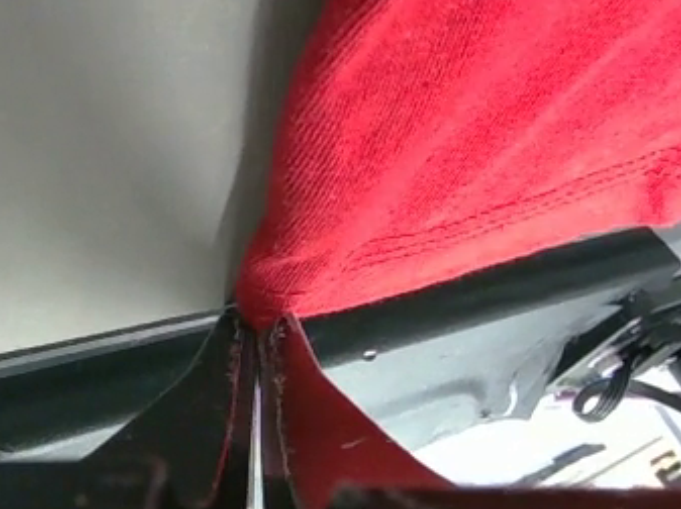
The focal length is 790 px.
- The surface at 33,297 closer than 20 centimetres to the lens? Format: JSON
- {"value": true}
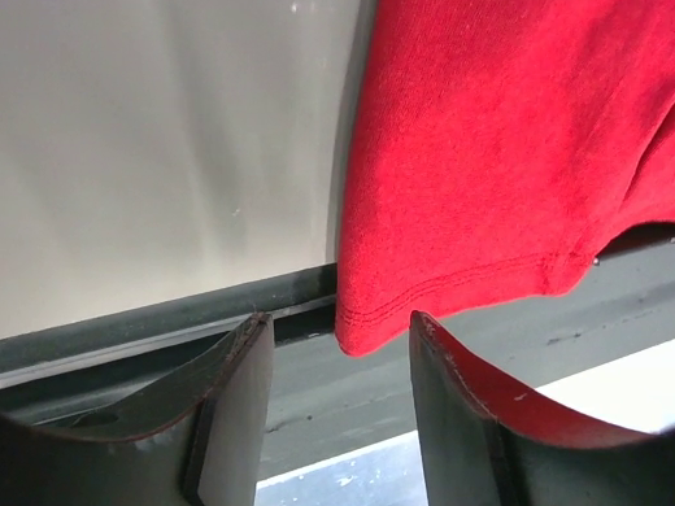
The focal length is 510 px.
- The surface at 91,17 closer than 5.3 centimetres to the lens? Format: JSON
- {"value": false}
